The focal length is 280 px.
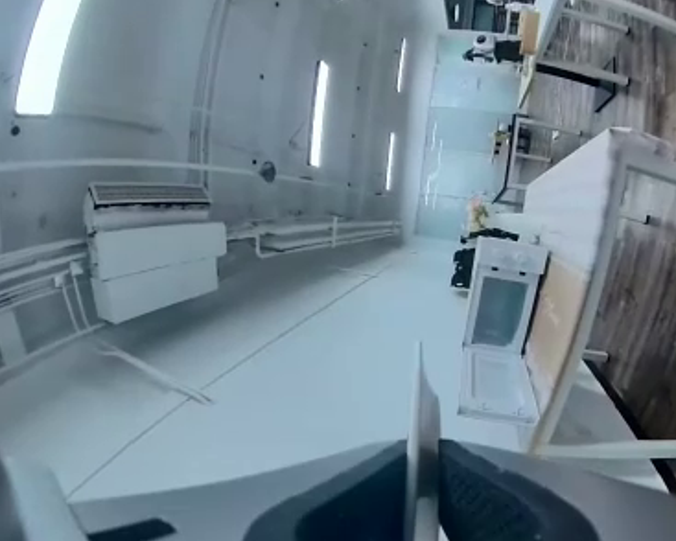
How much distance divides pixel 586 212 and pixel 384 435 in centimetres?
101.6

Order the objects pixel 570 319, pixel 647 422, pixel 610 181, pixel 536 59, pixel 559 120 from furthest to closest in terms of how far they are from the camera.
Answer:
pixel 559 120 > pixel 536 59 > pixel 647 422 > pixel 570 319 > pixel 610 181

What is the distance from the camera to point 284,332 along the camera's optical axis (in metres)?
1.889

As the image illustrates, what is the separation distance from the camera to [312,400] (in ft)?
3.874

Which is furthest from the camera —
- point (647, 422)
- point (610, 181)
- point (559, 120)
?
point (559, 120)

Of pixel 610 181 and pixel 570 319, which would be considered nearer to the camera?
pixel 610 181

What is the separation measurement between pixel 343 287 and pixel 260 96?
2523 mm

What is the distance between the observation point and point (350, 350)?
1634 millimetres

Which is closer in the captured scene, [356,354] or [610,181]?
[610,181]

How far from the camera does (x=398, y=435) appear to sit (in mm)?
933

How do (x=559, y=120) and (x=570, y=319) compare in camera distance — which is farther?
(x=559, y=120)

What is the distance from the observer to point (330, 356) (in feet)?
5.130

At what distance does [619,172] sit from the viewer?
0.431m

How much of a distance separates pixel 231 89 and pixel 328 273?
235.6cm

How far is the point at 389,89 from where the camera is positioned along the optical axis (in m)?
5.506

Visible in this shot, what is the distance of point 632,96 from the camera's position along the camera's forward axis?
111.2 cm

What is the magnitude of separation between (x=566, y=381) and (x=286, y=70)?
4.433 meters

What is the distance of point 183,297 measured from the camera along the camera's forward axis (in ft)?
6.333

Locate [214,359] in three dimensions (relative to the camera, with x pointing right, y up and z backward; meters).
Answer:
(-0.701, -0.469, -1.525)

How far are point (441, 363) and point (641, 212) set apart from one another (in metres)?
1.546

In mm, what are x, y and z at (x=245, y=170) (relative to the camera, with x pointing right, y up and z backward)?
(-817, 865, -2479)

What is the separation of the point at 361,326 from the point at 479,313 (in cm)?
111.6

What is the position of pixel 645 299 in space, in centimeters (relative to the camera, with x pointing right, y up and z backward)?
(157.8, -9.4, -87.9)
